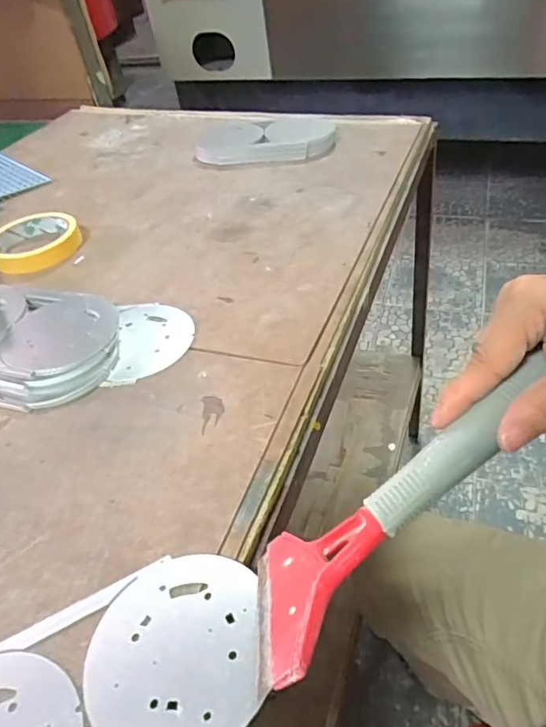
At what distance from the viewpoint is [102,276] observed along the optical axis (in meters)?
0.550

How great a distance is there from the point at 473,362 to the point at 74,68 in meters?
1.157

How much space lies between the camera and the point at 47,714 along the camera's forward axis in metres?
0.264

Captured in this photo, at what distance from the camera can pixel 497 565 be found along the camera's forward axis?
0.498 meters

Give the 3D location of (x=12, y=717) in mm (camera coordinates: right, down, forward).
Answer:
(-121, 165, 266)

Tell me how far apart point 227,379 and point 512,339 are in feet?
0.734

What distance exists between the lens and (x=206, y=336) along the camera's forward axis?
0.463 m

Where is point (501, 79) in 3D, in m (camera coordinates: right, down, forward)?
(0.642, -0.802, 1.443)

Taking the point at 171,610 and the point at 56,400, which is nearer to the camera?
the point at 171,610

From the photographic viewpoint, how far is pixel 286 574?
0.902 feet

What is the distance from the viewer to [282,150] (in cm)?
70.8

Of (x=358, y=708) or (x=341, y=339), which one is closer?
(x=341, y=339)

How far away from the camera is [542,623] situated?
440mm

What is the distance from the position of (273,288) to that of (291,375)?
0.119 m

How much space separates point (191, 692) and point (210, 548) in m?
0.073

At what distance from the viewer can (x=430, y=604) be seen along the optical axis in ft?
1.707

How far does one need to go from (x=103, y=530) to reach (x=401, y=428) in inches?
29.09

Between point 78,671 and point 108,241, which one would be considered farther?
point 108,241

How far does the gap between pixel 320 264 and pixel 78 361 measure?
0.775ft

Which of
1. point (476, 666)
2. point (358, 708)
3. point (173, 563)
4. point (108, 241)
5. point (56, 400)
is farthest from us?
point (358, 708)

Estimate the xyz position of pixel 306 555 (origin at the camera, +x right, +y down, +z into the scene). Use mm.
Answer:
(17, 97, 275)

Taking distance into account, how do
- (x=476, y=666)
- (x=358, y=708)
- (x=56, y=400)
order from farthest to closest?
(x=358, y=708), (x=476, y=666), (x=56, y=400)

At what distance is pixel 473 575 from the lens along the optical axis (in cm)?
50.1
